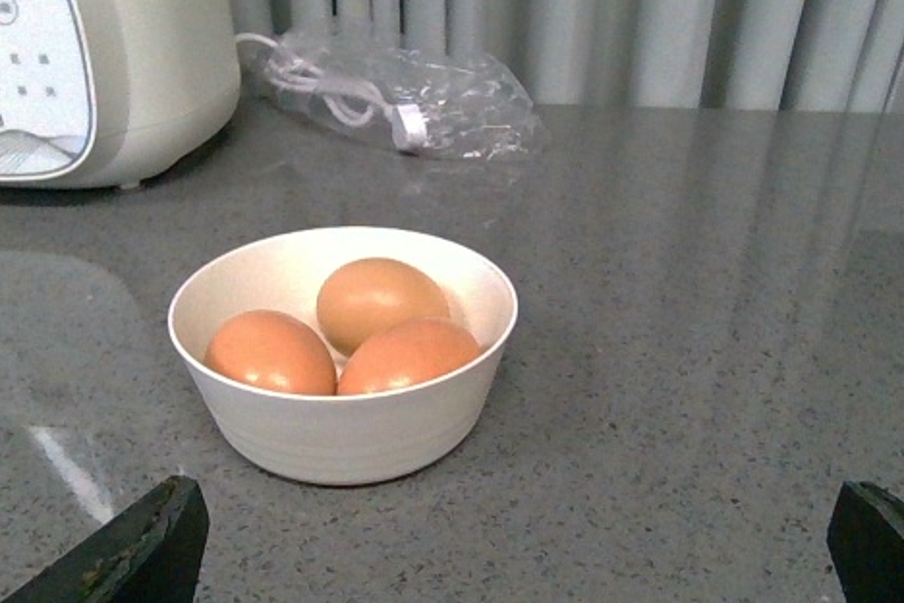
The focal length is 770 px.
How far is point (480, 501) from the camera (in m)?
0.25
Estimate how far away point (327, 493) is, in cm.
24.9
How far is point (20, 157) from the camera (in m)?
0.42
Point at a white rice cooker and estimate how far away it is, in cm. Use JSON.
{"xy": [29, 29], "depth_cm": 38.4}
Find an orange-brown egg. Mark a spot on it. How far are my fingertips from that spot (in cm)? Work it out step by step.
Where the fingertips would meet: pixel (502, 501), depth ≈ 10.0 cm
Orange-brown egg: pixel (267, 348), depth ≈ 24.7 cm
Forward = object depth − fingertip depth = 24.7 − 10.0 = 14.7 cm
Right of the fingertips ≈ -6.4 cm
Down from the fingertips ≈ -1.6 cm
Total distance = √(forward² + right² + down²) = √(14.7² + (-6.4)² + (-1.6)²) = 16.1 cm
